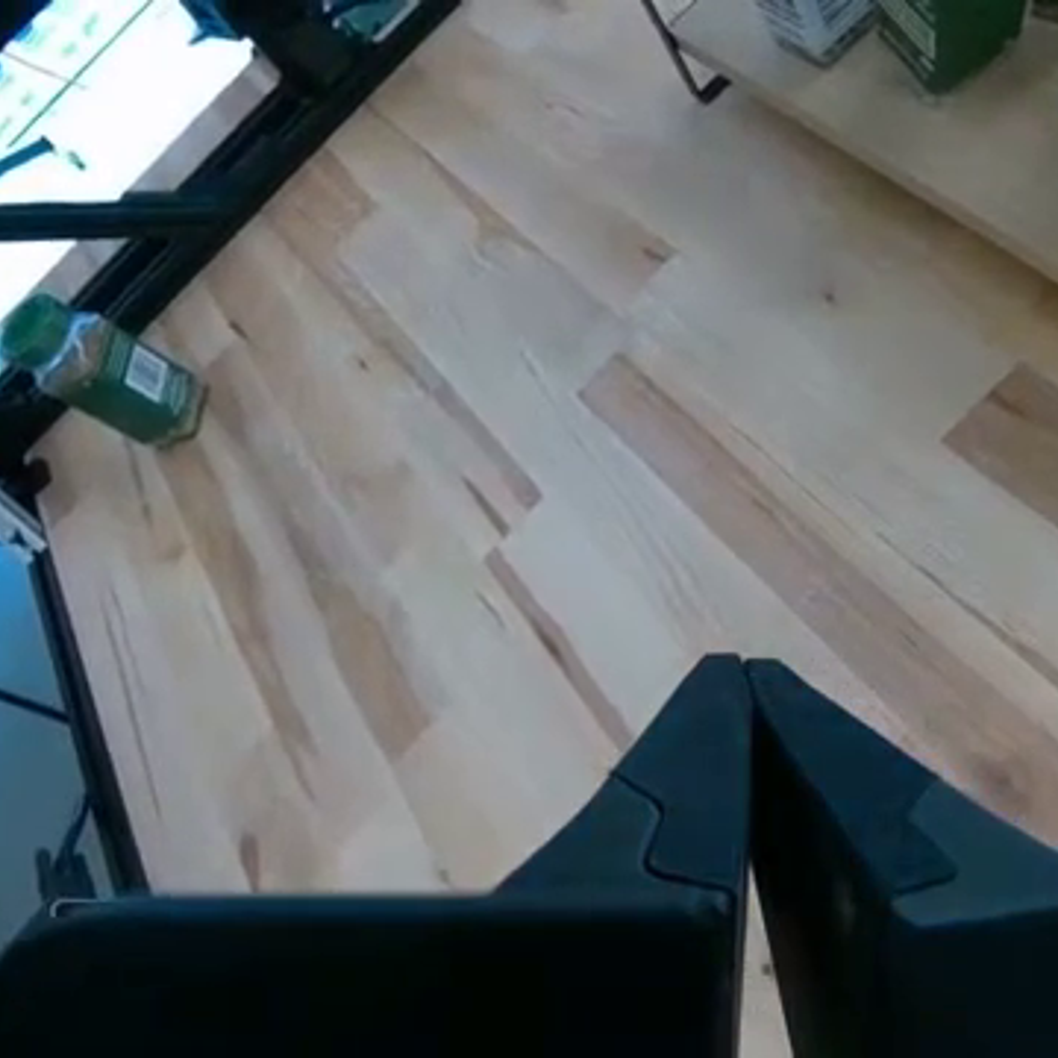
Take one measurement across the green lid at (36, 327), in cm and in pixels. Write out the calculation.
Actual span ≈ 4.2 cm
Edge pixels: (10, 361), (58, 301)
Span in the image = sqrt((58 - 10)^2 + (361 - 301)^2) = 77 px
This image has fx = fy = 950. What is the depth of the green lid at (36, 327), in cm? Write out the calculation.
Distance = focal length * actual span / span in the image = 950 * 4.2 / 77 = 51.8 cm
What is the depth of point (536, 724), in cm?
40.1
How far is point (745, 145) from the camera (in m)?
0.48
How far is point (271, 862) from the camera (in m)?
0.43
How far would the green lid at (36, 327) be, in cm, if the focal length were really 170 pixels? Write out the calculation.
Distance = focal length * actual span / span in the image = 170 * 4.2 / 77 = 9.3 cm
